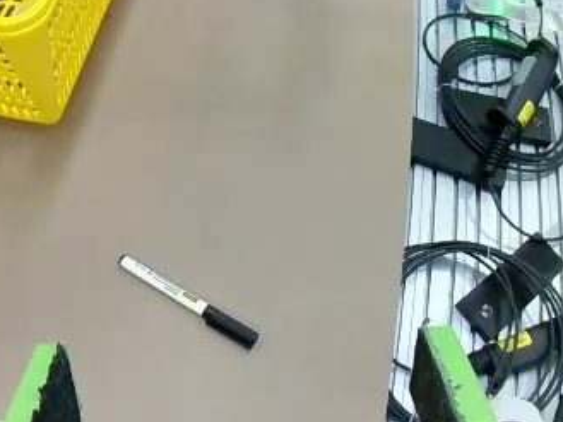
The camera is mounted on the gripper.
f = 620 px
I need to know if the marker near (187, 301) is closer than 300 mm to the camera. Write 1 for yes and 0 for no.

0

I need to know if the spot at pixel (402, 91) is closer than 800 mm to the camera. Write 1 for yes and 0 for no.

1

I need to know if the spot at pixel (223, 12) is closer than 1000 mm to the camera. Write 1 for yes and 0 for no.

1

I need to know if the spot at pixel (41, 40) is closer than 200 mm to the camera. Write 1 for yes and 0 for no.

0

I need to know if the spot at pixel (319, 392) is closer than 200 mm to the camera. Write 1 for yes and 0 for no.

0

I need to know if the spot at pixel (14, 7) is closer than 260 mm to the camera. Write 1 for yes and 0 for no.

0

